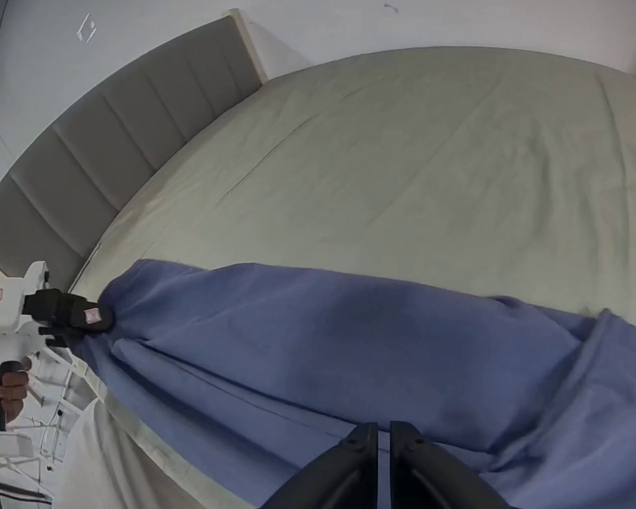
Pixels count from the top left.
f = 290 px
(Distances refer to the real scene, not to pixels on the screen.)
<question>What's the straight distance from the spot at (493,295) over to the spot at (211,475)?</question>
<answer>24.2 cm</answer>
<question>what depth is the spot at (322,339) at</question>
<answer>19.2 cm</answer>
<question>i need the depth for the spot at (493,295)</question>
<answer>16.9 cm</answer>
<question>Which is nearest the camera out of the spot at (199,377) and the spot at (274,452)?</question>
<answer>The spot at (274,452)</answer>
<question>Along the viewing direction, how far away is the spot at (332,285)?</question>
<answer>21.8 cm</answer>
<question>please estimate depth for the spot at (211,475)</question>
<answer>15.9 cm</answer>
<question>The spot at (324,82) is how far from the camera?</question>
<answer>70.0 cm</answer>
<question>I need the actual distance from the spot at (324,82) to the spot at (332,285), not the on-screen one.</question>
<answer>68.6 cm</answer>
